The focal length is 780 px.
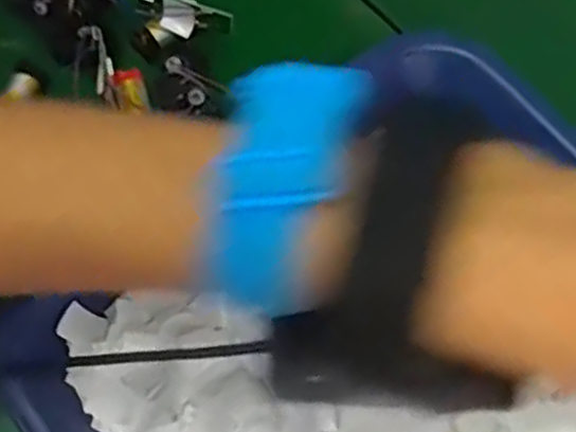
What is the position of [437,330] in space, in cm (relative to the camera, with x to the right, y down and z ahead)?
(3.0, 2.3, 16.0)

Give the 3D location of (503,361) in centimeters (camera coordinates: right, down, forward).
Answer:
(4.3, 2.9, 16.3)

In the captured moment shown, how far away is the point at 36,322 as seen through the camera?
0.301 m

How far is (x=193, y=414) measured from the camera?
29.8cm

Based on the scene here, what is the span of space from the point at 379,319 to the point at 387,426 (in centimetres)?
10.6

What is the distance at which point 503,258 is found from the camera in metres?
0.157

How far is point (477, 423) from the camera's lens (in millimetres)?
307

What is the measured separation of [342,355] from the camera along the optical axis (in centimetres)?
21.8

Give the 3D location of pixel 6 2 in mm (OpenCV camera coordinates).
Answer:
(-131, -100, 354)

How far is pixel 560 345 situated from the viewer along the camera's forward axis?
0.527 feet

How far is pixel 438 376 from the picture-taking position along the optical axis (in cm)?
21.7

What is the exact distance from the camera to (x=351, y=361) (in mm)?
218

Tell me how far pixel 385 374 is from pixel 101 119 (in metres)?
0.103

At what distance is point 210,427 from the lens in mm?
295
